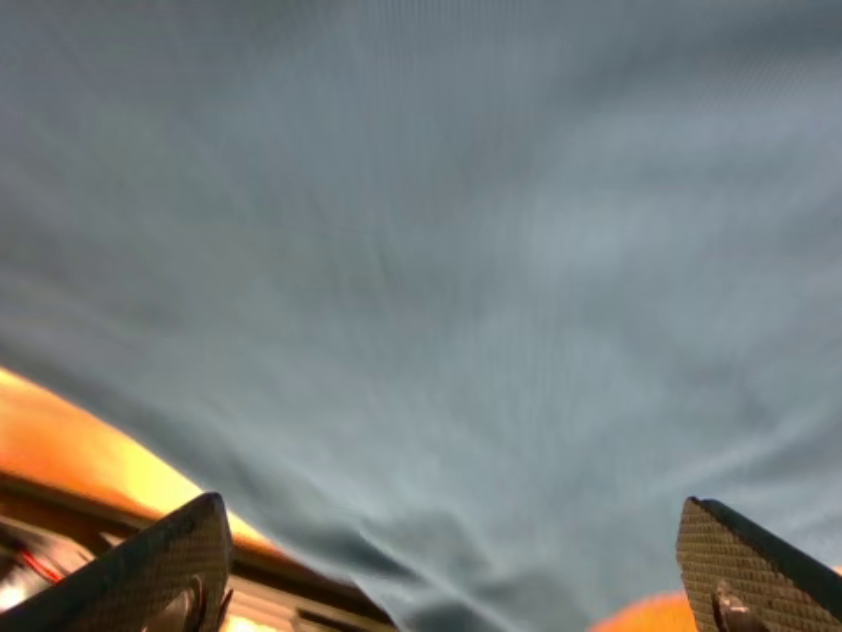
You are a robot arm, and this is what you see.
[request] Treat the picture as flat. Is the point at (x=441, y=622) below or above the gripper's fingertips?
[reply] Below.
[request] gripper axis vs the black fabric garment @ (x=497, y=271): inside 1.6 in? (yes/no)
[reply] Yes.
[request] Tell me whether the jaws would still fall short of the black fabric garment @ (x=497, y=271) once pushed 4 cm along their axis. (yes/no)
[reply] Yes.
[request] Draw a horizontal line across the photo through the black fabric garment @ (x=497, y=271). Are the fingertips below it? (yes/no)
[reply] Yes.
